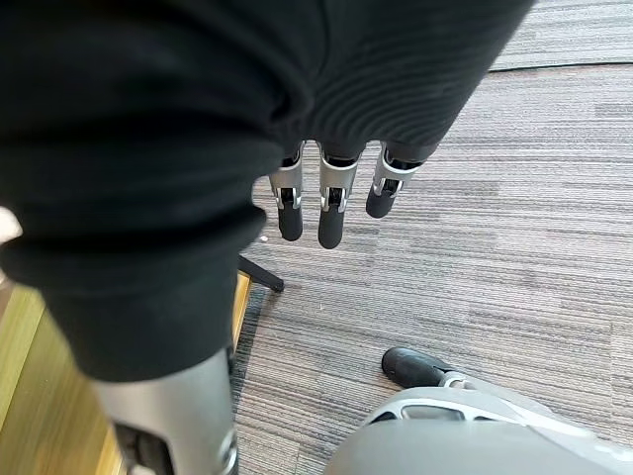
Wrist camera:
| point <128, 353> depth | 2.0 inches. |
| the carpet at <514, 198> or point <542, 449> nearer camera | Point <542, 449>. |
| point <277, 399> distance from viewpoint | 22.6 inches. |
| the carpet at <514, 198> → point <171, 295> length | 25.6 inches. |
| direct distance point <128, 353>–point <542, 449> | 5.9 inches. |
